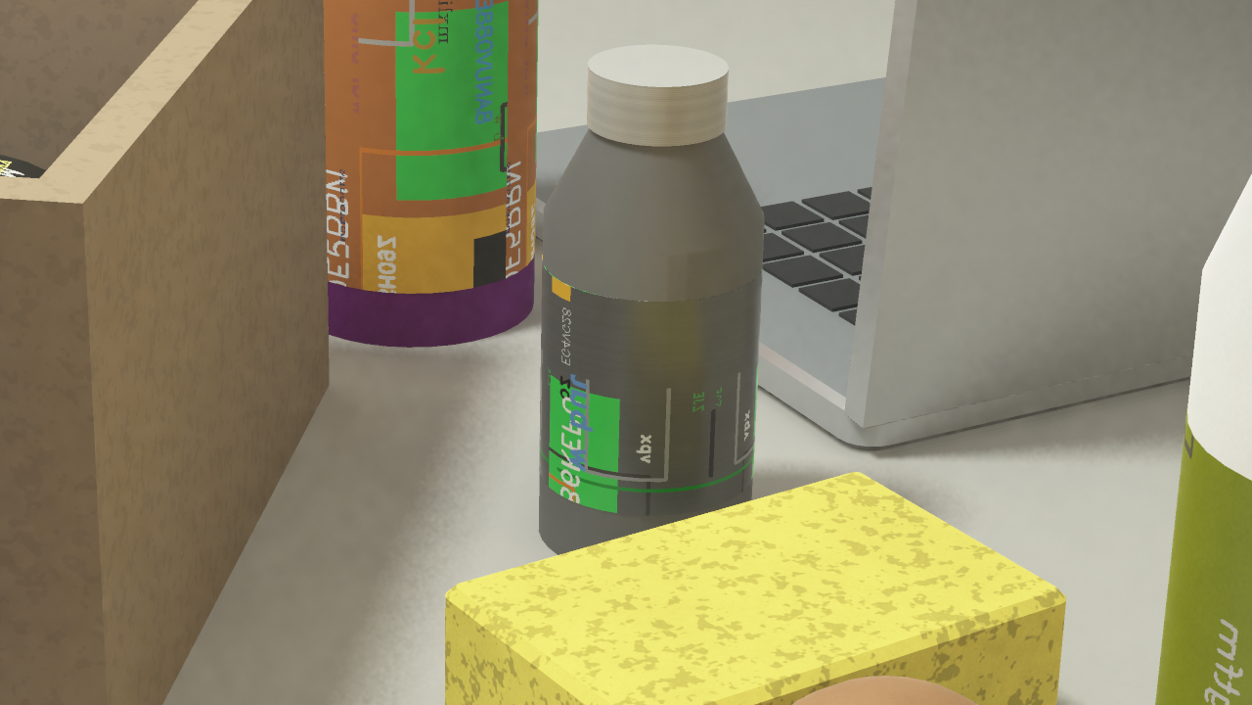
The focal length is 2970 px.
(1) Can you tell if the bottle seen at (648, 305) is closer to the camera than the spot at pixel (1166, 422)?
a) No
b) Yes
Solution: b
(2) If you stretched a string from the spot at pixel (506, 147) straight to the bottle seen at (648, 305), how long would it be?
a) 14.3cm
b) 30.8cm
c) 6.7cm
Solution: a
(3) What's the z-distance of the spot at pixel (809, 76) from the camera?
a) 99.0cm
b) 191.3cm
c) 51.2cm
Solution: a
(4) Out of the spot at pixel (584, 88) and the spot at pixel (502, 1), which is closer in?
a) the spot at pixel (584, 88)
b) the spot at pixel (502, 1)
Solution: b
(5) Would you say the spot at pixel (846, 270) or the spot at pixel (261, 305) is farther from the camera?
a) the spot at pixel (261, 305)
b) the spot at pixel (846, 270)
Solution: b
